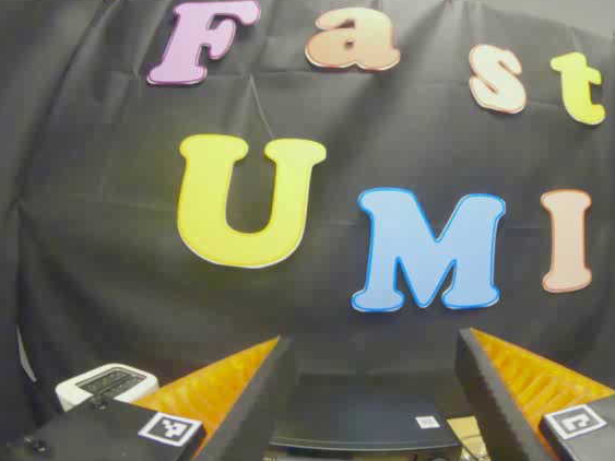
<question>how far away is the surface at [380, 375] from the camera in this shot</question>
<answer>Around 74.4 cm.</answer>
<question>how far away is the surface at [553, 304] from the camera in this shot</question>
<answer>Around 72.9 cm.</answer>
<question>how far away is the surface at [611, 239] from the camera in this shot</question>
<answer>Around 71.3 cm.</answer>
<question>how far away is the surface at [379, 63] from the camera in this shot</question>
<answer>Around 79.2 cm.</answer>
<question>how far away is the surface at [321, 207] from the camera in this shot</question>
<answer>Around 77.5 cm.</answer>
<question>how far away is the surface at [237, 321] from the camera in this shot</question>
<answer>Around 76.0 cm.</answer>
